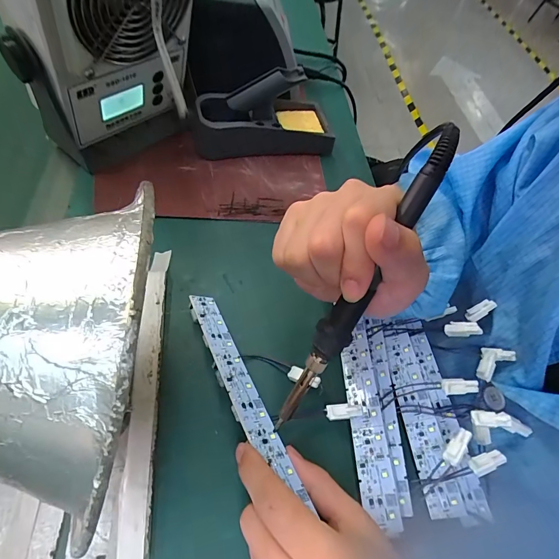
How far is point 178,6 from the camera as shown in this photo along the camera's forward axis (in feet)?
0.975

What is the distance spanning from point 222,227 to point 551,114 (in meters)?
0.315

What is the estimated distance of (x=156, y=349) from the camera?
28.6cm

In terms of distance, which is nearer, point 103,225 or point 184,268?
point 103,225

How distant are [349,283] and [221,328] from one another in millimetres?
141

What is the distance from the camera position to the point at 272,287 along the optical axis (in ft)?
1.122

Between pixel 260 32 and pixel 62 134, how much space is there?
0.266 metres

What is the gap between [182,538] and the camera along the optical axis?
0.738 feet

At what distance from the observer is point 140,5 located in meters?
0.293

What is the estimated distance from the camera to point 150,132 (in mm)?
441

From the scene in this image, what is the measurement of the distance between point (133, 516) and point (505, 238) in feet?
1.215

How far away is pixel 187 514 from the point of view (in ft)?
0.761

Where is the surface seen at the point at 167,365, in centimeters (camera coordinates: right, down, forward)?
(-9.0, 6.9, 28.5)

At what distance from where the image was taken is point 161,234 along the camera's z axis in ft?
1.157

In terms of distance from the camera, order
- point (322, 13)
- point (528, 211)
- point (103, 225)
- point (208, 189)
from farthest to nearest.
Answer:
point (322, 13) → point (208, 189) → point (528, 211) → point (103, 225)

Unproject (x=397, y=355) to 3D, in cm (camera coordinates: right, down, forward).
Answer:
(10.2, 6.5, 30.7)

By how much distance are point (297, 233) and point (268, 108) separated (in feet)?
0.916

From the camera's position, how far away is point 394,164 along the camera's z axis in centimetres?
85.3

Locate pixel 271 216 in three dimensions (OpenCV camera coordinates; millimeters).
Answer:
(-9, -70, 392)

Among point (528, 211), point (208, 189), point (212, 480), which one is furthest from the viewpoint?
point (208, 189)

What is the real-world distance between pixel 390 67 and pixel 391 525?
2.419 metres

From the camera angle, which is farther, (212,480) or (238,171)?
(238,171)

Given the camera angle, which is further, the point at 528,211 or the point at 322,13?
the point at 322,13
